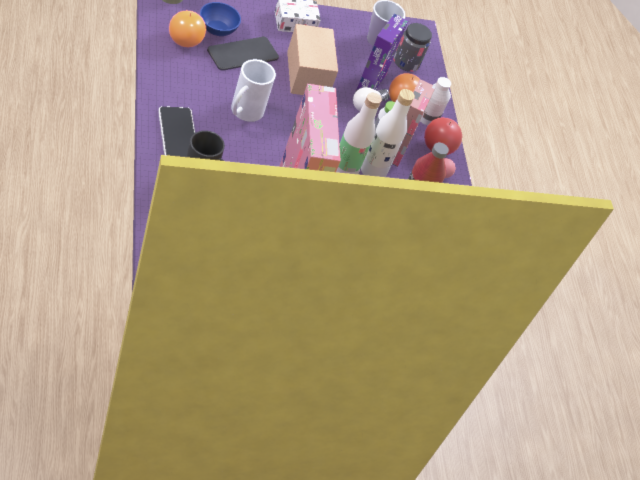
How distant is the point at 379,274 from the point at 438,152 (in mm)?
345

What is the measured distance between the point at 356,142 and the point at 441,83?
1.034 ft

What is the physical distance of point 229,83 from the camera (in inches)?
94.11

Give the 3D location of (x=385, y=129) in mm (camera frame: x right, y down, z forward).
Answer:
(133, -225, 2216)

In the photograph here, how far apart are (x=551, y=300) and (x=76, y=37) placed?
1.79 m

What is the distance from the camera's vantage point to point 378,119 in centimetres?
236.9

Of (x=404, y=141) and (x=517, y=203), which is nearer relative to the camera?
(x=517, y=203)

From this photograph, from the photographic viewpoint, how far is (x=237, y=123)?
232.3 centimetres

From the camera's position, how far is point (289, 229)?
5.835ft

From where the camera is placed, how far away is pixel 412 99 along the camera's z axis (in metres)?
2.16

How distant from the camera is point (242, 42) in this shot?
2.47 metres

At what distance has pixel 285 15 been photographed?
8.220 ft

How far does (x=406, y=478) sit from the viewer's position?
102.39 inches

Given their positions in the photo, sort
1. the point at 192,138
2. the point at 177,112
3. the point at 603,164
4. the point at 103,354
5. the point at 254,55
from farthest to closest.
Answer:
the point at 603,164
the point at 103,354
the point at 254,55
the point at 177,112
the point at 192,138

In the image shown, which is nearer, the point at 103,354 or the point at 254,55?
the point at 254,55

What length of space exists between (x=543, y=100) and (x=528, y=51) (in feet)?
0.86

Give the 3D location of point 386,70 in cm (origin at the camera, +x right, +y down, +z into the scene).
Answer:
(15.2, -38.8, 249.3)
